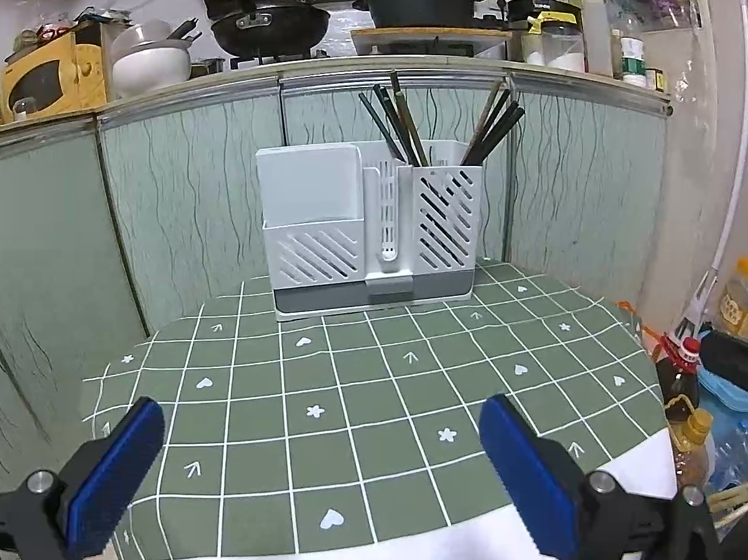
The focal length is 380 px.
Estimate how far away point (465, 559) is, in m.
0.178
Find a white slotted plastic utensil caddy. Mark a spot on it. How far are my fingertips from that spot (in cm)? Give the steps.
Where the fingertips would meet: at (318, 396), depth ≈ 13.1 cm
White slotted plastic utensil caddy: at (359, 220), depth ≈ 38.6 cm
Forward = object depth − fingertip depth = 38.6 − 13.1 = 25.5 cm
Right of the fingertips ≈ 4.1 cm
Down from the fingertips ≈ -11.3 cm
Straight-line distance = √(forward² + right² + down²) = √(25.5² + 4.1² + (-11.3)²) = 28.2 cm
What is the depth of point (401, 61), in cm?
61.2
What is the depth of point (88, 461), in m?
0.073
